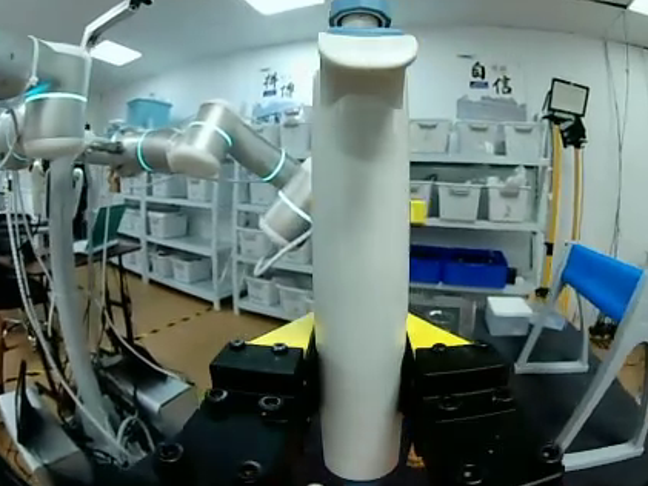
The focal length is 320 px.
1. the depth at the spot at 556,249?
2.09 metres
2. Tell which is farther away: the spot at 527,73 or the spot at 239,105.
The spot at 239,105
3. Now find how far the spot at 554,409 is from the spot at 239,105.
3.48 metres
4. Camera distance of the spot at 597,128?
1.83 metres
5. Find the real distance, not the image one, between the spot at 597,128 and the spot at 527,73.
0.78 metres
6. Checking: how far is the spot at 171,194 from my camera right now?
3.06 metres
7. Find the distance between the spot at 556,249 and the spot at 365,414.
2.70 metres
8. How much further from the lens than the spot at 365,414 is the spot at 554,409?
0.30 metres
